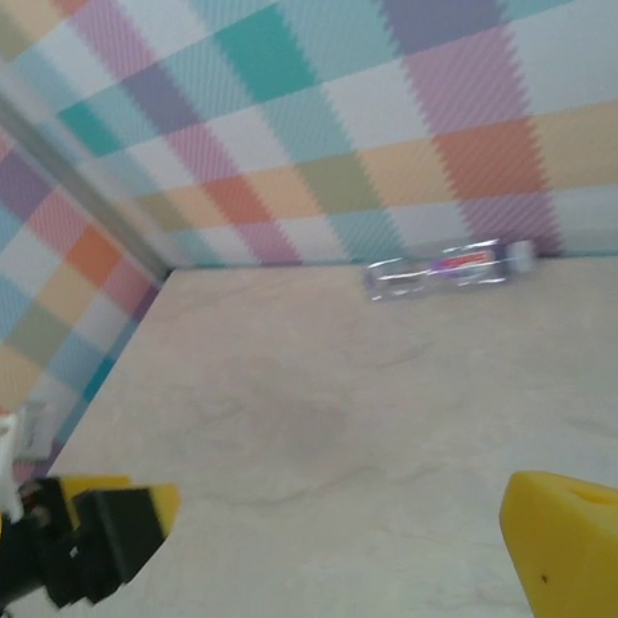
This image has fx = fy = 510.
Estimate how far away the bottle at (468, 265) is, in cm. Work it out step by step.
Real size ~ 18.4 cm
Edge pixels: (364, 281), (535, 255)
Size in pixels = sqrt((535 - 364)**2 + (281 - 255)**2) = 173 px
Depth = focal length * real size / size in pixels = 510 * 18.4 / 173 = 54.2 cm
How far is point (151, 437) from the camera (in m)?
0.72
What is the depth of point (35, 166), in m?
0.83
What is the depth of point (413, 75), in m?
0.46
